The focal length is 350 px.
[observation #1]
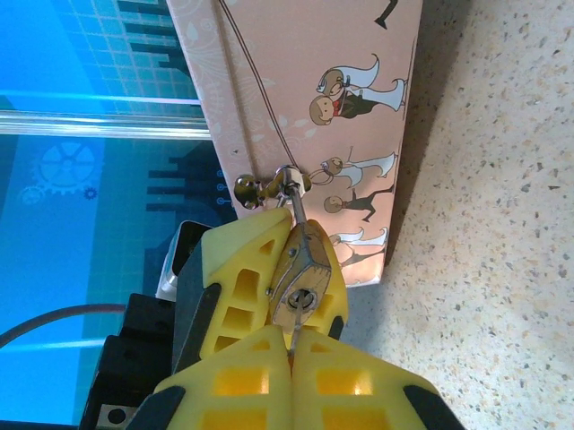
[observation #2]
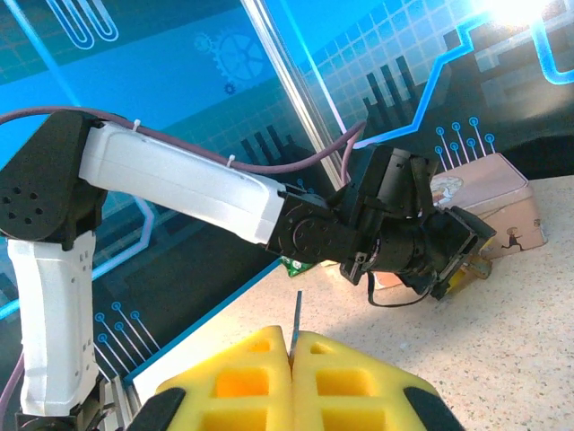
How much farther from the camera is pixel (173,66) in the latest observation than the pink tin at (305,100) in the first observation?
66.9 centimeters
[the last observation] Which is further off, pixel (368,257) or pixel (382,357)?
pixel (382,357)
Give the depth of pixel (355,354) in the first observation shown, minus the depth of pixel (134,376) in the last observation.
-64.6 centimeters
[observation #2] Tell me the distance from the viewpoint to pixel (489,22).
56.5 centimeters
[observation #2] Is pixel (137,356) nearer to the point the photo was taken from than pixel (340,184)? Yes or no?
yes
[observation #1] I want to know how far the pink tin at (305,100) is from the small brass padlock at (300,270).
7.2 centimeters
